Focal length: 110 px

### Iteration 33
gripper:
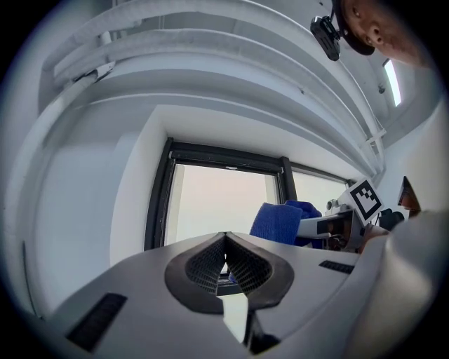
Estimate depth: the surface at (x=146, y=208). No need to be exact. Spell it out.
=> Four hundred fifty-five millimetres

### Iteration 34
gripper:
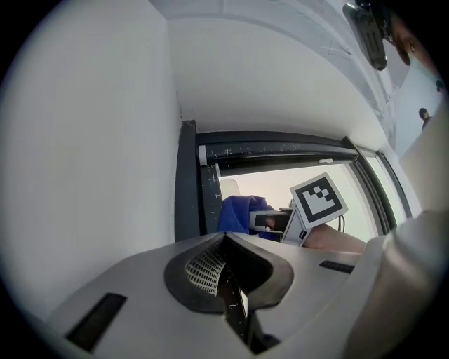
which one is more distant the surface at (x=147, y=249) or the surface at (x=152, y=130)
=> The surface at (x=152, y=130)
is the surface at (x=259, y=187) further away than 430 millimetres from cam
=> Nope
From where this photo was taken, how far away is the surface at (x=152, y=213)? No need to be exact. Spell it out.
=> Ninety millimetres
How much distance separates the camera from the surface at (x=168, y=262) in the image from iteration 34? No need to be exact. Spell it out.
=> Forty-nine millimetres
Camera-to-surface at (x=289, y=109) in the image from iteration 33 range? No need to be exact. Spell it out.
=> Six hundred four millimetres
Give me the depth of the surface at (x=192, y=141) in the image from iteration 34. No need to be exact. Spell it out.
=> Two hundred twenty-five millimetres
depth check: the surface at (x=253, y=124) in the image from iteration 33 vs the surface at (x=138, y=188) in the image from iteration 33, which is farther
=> The surface at (x=253, y=124) in the image from iteration 33
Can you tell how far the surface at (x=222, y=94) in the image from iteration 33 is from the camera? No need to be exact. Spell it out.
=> Five hundred fifty-eight millimetres
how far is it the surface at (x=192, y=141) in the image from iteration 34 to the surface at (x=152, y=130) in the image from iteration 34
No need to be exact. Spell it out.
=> One hundred twenty-nine millimetres
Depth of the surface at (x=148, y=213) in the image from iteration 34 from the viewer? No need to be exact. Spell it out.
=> Eighty-four millimetres
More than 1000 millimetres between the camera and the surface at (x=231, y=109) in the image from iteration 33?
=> Nope
